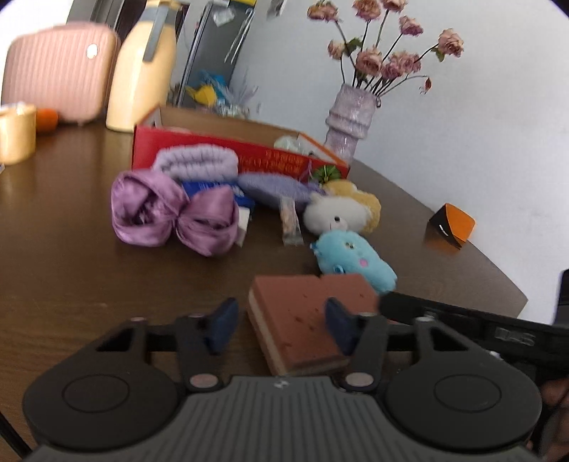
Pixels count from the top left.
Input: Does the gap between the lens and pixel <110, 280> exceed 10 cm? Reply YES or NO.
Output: YES
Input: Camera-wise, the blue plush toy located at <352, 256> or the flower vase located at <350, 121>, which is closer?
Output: The blue plush toy is nearer.
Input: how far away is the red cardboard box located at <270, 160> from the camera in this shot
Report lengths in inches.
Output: Estimated at 14.4 in.
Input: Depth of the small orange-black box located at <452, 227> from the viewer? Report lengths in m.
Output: 0.560 m from the camera.
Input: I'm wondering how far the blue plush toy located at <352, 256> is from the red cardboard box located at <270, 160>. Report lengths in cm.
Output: Somewhere around 19.6 cm.
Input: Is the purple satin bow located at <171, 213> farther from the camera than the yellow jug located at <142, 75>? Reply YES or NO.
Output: NO
